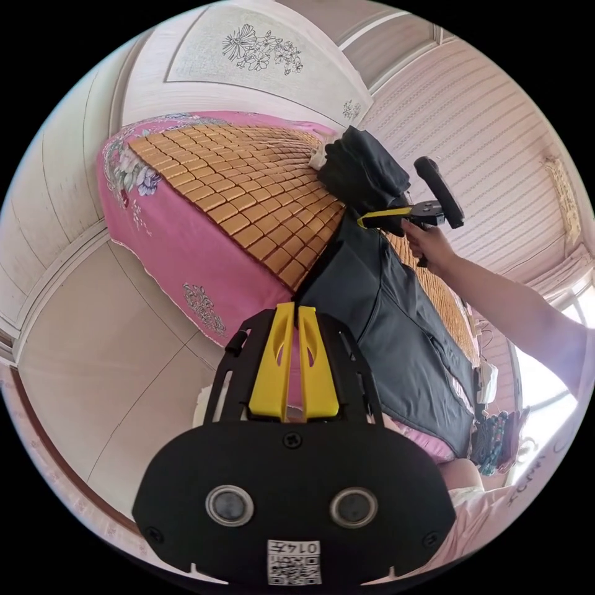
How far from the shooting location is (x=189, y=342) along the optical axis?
54.3 cm

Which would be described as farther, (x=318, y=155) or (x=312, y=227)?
(x=318, y=155)

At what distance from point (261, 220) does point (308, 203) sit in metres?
0.131

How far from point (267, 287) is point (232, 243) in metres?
0.066

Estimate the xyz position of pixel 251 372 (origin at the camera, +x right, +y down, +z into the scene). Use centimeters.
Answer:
(-2.1, 3.0, 7.2)

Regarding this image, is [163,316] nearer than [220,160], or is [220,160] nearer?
[220,160]

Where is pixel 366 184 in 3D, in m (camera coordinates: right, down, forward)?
(0.143, -0.250, 0.301)

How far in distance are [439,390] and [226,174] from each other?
2.125 feet

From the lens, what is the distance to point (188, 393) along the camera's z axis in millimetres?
472

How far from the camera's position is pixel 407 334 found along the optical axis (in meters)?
0.300

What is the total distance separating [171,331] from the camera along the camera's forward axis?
52.3 centimetres

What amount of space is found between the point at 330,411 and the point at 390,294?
0.982 ft

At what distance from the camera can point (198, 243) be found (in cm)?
18.7

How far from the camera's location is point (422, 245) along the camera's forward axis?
0.239 metres

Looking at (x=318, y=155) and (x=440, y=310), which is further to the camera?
(x=440, y=310)

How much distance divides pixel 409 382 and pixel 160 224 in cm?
48.1

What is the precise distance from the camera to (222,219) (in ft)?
0.617

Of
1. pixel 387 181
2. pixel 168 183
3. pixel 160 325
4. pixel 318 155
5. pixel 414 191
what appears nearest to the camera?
pixel 168 183

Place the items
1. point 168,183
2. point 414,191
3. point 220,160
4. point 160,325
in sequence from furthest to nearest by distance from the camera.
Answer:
point 414,191 → point 160,325 → point 220,160 → point 168,183

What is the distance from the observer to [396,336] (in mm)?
277

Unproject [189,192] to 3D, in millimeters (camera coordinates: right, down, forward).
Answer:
(-146, -147, 177)

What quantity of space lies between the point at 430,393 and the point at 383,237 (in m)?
0.379

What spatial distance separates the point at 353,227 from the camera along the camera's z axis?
0.330 m
